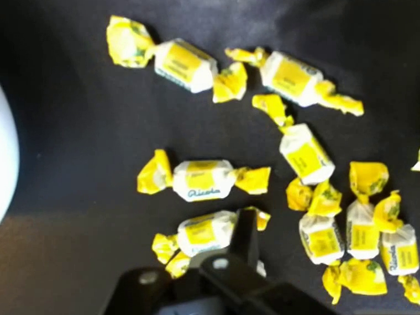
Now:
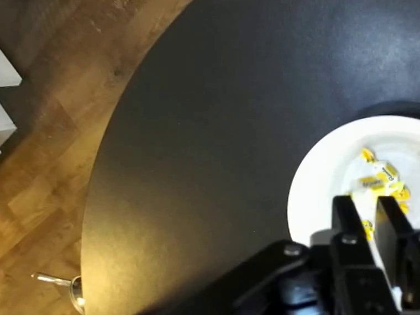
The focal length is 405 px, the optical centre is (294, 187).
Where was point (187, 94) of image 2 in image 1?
out of view
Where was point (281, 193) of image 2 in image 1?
out of view
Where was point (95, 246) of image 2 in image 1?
out of view
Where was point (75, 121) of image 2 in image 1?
out of view
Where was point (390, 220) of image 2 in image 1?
on the gripper
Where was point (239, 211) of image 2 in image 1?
out of view
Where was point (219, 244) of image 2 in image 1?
out of view
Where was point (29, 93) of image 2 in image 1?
out of view
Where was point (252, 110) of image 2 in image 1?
out of view
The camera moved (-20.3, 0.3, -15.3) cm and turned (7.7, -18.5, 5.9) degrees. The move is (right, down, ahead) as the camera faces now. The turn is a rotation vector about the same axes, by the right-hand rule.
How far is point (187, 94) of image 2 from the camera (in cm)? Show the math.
Match in image 1: out of view, so can't triangulate
Estimated depth ≈ 43.0 cm
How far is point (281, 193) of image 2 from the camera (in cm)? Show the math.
Match in image 1: out of view, so can't triangulate
Estimated depth ≈ 42.7 cm
